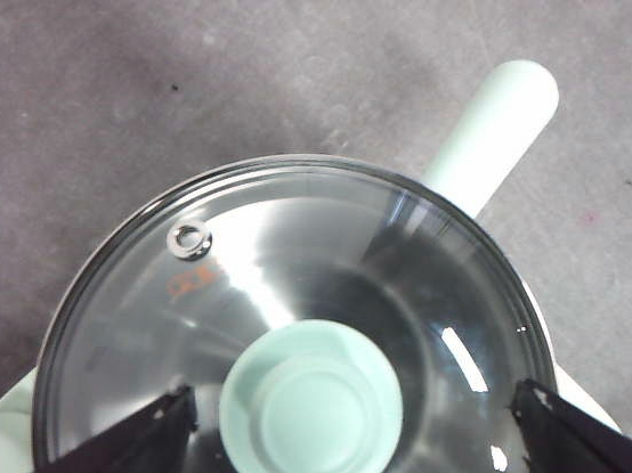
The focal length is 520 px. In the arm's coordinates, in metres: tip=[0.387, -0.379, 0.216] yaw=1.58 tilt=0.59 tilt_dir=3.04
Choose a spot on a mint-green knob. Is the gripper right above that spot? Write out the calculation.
Mint-green knob: at (312, 414)
Where the gripper would land: (360, 398)
Offset right in the image ≈ -0.012 m
Offset up in the image ≈ -0.004 m
Image right, in the arm's axes = (cos(yaw), sin(yaw)) = (cos(1.58), sin(1.58)) = (-0.009, 1.000)
Image up, in the arm's axes = (-sin(yaw), cos(yaw)) = (-1.000, -0.009)
Move = offset right × image right + offset up × image up = -0.012 × (-0.009, 1.000) + (-0.004) × (-1.000, -0.009) = (0.004, -0.012) m
Goal = tip + move = (0.387, -0.379) + (0.004, -0.012) = (0.391, -0.391) m
Length of the move = √(0.004² + (-0.012)²) = 0.013 m
Lined up (within 0.02 m)? 0.013 < 0.02, so yes
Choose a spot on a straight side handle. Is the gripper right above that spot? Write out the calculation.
Straight side handle: at (491, 137)
Where the gripper would land: (360, 398)
Offset right in the image ≈ 0.056 m
Offset up in the image ≈ 0.098 m
Image right, in the arm's axes = (cos(yaw), sin(yaw)) = (cos(1.58), sin(1.58)) = (-0.009, 1.000)
Image up, in the arm's axes = (-sin(yaw), cos(yaw)) = (-1.000, -0.009)
Move = offset right × image right + offset up × image up = 0.056 × (-0.009, 1.000) + 0.098 × (-1.000, -0.009) = (-0.099, 0.055) m
Goal = tip + move = (0.387, -0.379) + (-0.099, 0.055) = (0.288, -0.324) m
Length of the move = √((-0.099)² + 0.055²) = 0.113 m
Lined up (within 0.02 m)? 0.113 ≥ 0.02, so no
